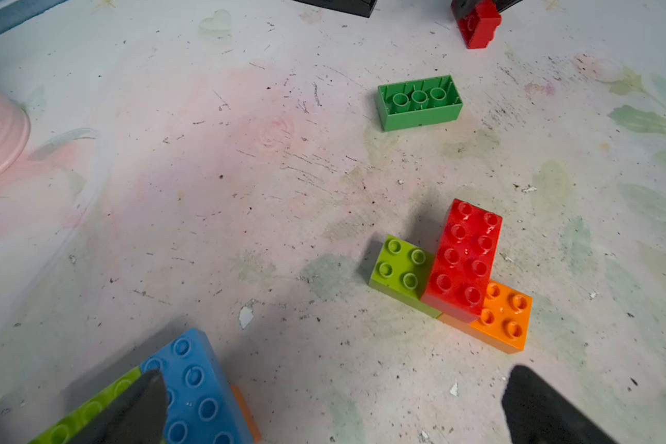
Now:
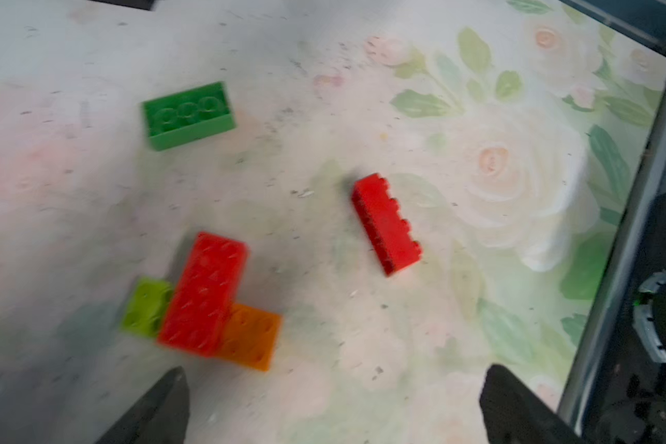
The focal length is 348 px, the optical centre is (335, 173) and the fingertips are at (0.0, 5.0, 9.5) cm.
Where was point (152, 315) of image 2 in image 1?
[404, 271]
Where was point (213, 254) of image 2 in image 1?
[473, 222]
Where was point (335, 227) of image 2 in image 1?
[563, 225]
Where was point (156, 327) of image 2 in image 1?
[412, 282]
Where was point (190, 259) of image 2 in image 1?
[449, 223]
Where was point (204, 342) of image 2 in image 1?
[477, 302]
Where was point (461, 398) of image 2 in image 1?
out of view
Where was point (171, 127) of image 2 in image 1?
[403, 109]
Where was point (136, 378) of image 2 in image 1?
[375, 333]
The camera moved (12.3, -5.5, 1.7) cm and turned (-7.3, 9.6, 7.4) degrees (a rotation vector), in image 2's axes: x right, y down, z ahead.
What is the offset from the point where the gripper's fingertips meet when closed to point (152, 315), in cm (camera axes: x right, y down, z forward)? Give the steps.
Same point in image 1: (404, 271)
Lens distortion: small
With the camera's turn undone = (404, 271) rotated by (7.3, -9.6, -7.4) degrees = (353, 218)
Parallax in x = 353 - 152 = 201 px
Pixels from centre = 353 - 335 = 18 px
Depth = (focal length * move right - pixels from centre * move ahead) / parallax = (348 * 12.3 - 18 * 1.7) / 201 = (4280.4 - 30.6) / 201 = 4249.8 / 201 = 21.1 cm
Right of the camera ~ -11.1 cm
Down from the camera ~ 8.0 cm
Offset = (right, down, depth) - fingertips = (-11.1, 8.0, 21.1) - (0.0, 5.0, 9.5) = (-11.1, 3.0, 11.6) cm
Is that point where the fingertips would close? no
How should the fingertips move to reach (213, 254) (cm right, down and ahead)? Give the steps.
Same point in image 1: (473, 222)
Lens distortion: small
With the camera's turn undone = (473, 222) rotated by (7.3, -9.6, -7.4) degrees = (411, 163)
Parallax in x = 411 - 213 = 198 px
Pixels from centre = 411 - 335 = 76 px
Depth = (focal length * move right - pixels from centre * move ahead) / parallax = (348 * 12.3 - 76 * 1.7) / 198 = (4280.4 - 129.2) / 198 = 4151.2 / 198 = 21.0 cm
Right of the camera ~ -7.4 cm
Down from the camera ~ 4.5 cm
Offset = (right, down, depth) - fingertips = (-7.4, 4.5, 21.0) - (0.0, 5.0, 9.5) = (-7.4, -0.5, 11.5) cm
Is that point where the fingertips would close? no
